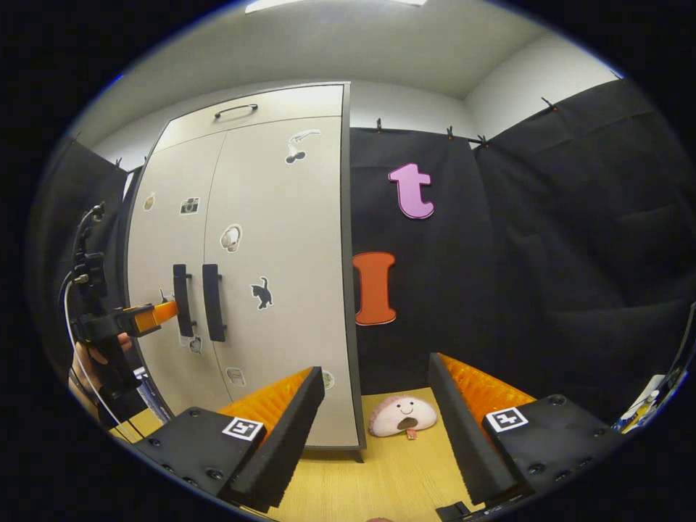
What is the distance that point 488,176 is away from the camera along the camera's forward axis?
88.8 cm

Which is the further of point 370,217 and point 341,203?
point 370,217

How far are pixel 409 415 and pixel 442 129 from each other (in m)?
1.820

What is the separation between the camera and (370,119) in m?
1.087

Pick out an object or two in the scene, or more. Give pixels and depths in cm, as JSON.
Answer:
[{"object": "plush toy", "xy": [402, 416], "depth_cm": 62.0}]

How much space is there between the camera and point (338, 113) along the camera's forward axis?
38.6 centimetres

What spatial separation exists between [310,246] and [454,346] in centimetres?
84.4

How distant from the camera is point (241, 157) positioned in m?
0.377

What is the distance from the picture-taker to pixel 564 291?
1.792ft

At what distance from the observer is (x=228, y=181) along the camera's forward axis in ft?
1.227

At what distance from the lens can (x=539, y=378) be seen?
0.574 metres

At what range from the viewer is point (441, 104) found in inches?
51.19

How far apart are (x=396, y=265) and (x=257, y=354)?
661 mm

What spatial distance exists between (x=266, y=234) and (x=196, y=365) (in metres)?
0.343

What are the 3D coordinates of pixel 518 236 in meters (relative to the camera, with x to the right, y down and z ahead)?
(0.696, -0.120, 0.760)

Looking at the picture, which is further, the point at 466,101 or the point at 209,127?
the point at 466,101

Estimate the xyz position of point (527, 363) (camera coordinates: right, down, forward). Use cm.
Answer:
(73.7, 48.6, 65.9)

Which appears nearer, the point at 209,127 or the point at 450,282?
the point at 209,127
